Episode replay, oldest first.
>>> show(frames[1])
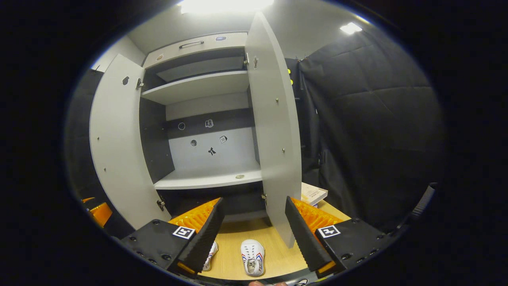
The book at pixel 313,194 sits 56.8 cm from the camera.
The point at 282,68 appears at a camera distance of 16.8 cm.
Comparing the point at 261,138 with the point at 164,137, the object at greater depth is the point at 164,137.
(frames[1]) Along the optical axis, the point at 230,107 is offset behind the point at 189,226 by 61.2 cm.
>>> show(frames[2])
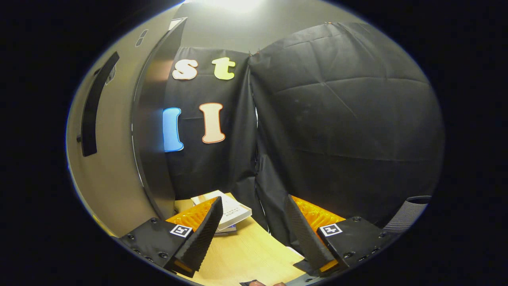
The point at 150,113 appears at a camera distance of 28.6 cm.
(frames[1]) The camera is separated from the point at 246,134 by 71.8 cm.
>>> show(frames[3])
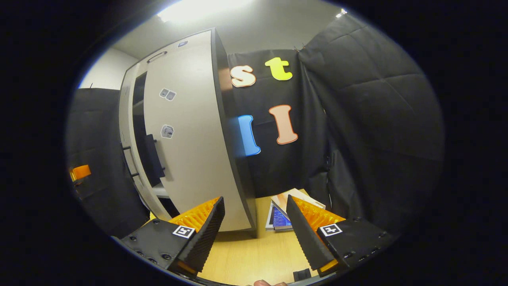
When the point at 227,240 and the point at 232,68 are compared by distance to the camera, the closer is the point at 227,240.
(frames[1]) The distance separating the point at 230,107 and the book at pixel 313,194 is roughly 71.8 cm.
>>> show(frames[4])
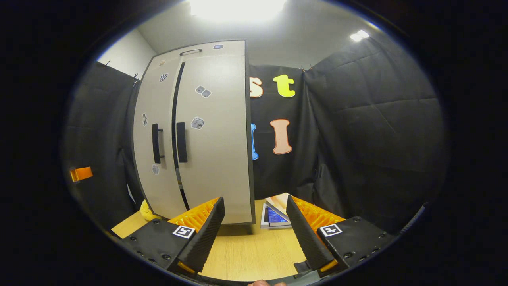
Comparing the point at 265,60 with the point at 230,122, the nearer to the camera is the point at 230,122.
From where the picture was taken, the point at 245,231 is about 49.4 cm away.
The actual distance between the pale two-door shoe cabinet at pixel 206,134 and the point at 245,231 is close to 54.6 cm.
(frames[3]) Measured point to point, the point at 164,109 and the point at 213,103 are 14.5 cm apart.
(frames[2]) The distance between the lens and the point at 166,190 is 37.6 cm.
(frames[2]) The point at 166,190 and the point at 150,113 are 33.0 cm apart.
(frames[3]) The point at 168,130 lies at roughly 28.1 cm from the camera.
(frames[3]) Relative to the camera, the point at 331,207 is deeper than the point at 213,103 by 45.5 cm.
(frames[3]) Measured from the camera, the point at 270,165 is 84.6 cm away.
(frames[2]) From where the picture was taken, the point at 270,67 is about 67.7 cm away.
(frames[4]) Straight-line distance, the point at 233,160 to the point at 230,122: 13.9 cm.
